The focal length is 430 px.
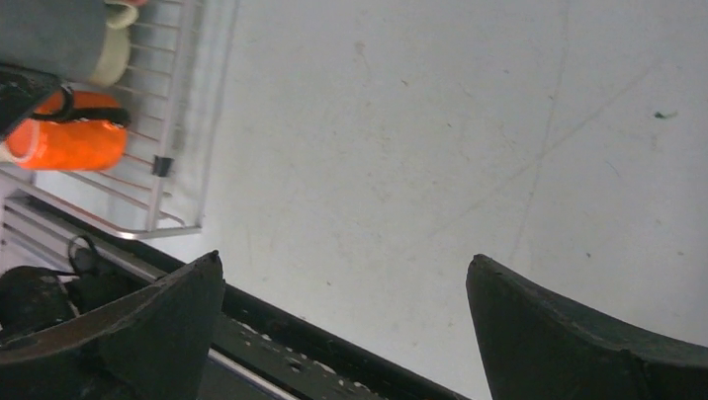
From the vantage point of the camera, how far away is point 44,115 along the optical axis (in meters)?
0.393

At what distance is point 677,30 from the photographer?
28.3 centimetres

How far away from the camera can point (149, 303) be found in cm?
9.5

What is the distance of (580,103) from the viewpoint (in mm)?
309

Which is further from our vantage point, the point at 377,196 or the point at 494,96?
the point at 377,196

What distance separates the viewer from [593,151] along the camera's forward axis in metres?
0.306

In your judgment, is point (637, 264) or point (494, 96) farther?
point (494, 96)

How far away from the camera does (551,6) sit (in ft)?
1.035

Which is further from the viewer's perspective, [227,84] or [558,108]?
[227,84]

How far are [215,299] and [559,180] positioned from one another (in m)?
0.271

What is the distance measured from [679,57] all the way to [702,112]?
0.127 ft

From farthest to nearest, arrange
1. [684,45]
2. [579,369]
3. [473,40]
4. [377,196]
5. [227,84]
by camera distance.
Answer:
1. [227,84]
2. [377,196]
3. [473,40]
4. [684,45]
5. [579,369]

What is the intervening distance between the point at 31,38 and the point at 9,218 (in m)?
0.516

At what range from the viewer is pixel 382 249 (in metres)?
0.384

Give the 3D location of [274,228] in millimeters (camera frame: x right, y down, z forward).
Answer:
(-82, 30, 437)

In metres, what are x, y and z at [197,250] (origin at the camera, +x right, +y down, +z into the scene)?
(-0.182, 0.059, 0.489)

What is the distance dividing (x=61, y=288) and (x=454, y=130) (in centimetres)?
44.7

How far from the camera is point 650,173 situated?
0.292 metres

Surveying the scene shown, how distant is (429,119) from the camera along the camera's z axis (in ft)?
1.179

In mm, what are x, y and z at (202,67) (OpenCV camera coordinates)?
(-168, -146, 472)

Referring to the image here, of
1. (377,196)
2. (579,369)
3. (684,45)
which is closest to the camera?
(579,369)

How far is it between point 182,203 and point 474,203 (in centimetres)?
33.4

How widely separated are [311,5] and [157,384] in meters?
0.385
